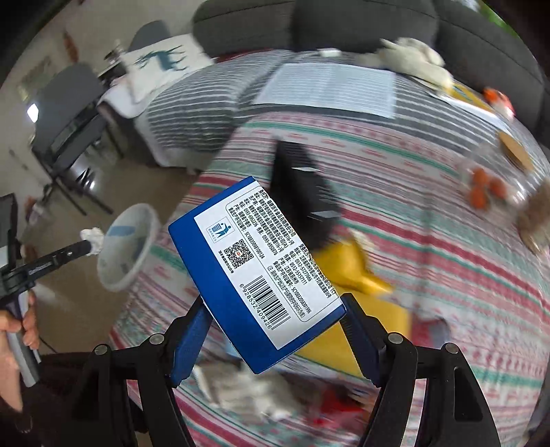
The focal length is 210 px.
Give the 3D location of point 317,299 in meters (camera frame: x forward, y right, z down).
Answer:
(0.096, 0.019, 0.027)

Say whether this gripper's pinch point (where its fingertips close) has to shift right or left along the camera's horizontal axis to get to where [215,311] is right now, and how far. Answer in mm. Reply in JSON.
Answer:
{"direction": "left", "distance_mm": 30}

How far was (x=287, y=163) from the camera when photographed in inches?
7.03

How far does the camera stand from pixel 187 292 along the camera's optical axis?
0.250 m

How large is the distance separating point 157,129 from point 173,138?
3.23 inches

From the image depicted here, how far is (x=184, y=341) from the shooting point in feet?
0.247

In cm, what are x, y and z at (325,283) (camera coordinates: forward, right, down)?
(9.8, 2.3, 2.0)

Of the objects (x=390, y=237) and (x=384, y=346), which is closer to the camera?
(x=384, y=346)

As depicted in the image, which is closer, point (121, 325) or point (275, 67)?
point (121, 325)

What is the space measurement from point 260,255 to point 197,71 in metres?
0.923

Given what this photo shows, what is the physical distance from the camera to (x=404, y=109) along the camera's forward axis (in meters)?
0.296

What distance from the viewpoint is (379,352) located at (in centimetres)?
6.7

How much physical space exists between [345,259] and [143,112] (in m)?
0.845

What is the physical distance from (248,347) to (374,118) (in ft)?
1.351

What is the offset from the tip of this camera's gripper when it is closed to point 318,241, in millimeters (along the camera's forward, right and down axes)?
(33, 31, -37)

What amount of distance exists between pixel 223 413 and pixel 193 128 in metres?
0.688

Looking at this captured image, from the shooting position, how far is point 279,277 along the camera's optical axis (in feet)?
0.322

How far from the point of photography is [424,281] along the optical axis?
0.202 m

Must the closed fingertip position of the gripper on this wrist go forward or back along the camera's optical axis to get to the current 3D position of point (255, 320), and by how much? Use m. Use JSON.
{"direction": "back", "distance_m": 0.037}

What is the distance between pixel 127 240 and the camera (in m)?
0.409

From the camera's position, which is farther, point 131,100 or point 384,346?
point 131,100

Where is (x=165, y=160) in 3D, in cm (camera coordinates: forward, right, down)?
(77.2, -47.5, -35.0)

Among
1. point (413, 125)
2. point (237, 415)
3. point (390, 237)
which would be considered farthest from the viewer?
point (413, 125)

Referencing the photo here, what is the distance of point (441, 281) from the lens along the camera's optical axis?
0.640 feet

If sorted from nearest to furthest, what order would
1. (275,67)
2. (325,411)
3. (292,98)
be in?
(325,411), (292,98), (275,67)

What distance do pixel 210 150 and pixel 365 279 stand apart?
62.4 centimetres

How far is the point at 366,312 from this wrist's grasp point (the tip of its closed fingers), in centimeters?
6.6
